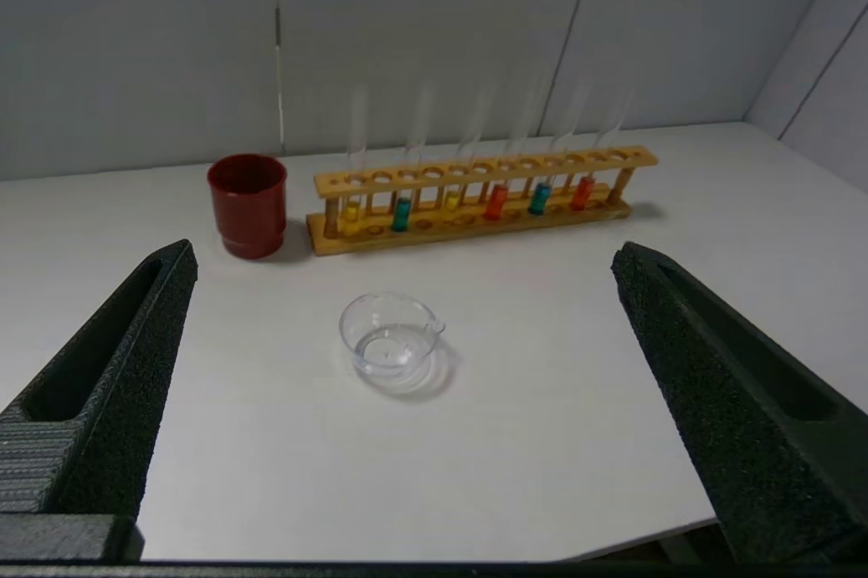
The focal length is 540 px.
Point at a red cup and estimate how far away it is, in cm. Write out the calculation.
Position in the image: (245, 175)
Edges: (247, 154), (247, 258)
Span in pixels = 258 − 154 = 104 px
Physical span ≈ 11.4 cm
Depth = focal length × physical span / span in pixels = 540 × 11.4 / 104 = 59.2 cm
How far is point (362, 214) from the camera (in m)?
0.62
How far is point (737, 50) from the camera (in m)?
0.81
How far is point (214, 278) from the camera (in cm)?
55.5
